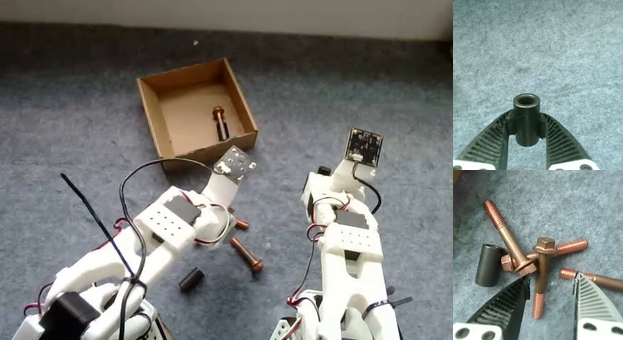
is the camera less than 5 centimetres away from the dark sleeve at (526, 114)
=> nope
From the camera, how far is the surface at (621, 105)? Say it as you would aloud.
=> seventeen centimetres
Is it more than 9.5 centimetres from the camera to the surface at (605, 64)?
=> yep
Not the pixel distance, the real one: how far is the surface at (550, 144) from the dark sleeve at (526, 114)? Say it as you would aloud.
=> two centimetres
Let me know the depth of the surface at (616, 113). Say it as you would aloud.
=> sixteen centimetres
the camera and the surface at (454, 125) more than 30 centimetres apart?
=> nope
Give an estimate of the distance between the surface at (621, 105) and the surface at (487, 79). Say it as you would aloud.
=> fifteen centimetres
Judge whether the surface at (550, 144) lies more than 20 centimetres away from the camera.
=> nope
